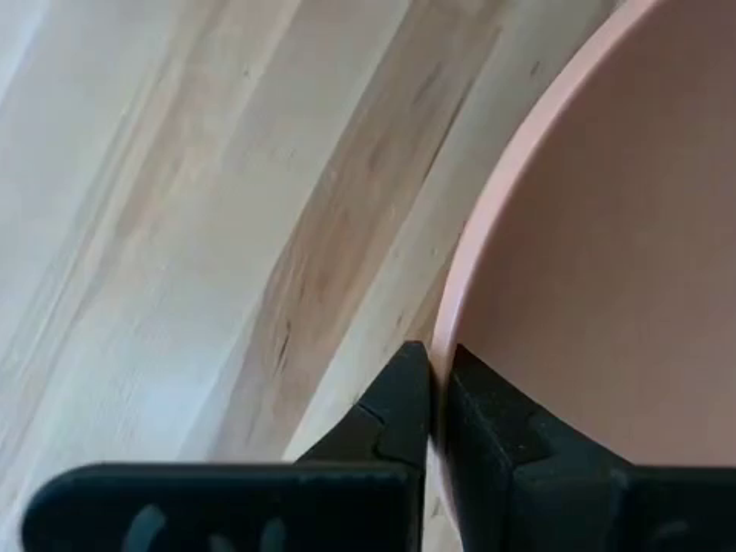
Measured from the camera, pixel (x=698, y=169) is 10.8 centimeters away.
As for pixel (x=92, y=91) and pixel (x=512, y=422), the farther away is pixel (x=92, y=91).
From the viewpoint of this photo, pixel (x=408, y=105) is 23.4 centimeters away.
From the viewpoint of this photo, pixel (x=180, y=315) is 23.3 centimeters away.
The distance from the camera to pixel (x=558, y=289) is 11.0 centimeters.
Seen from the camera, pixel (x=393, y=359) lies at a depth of 9.5 centimeters.
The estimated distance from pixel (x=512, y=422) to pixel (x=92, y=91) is 23.3 centimeters.
